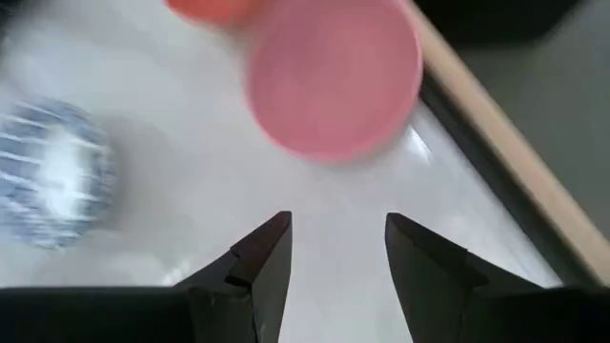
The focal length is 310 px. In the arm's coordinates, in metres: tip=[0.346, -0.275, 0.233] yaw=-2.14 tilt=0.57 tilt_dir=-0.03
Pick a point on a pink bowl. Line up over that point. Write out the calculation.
Pink bowl: pixel (333, 77)
Where the gripper would land: (385, 215)
Gap right in the image ~ -0.048 m
Gap up in the image ~ 0.143 m
Image right, in the arm's axes = (cos(yaw), sin(yaw)) = (cos(-2.14), sin(-2.14)) = (-0.539, -0.842)
Image up, in the arm's axes = (-sin(yaw), cos(yaw)) = (0.842, -0.539)
Move = gap right * image right + gap up * image up = -0.048 * (-0.539, -0.842) + 0.143 * (0.842, -0.539) = (0.146, -0.037) m
New position = tip + move = (0.346, -0.275) + (0.146, -0.037) = (0.492, -0.312) m
Length of the move = sqrt(0.146**2 + (-0.037)**2) = 0.151 m
Already lined up (within 0.02 m)? 0.151 >= 0.02, so no
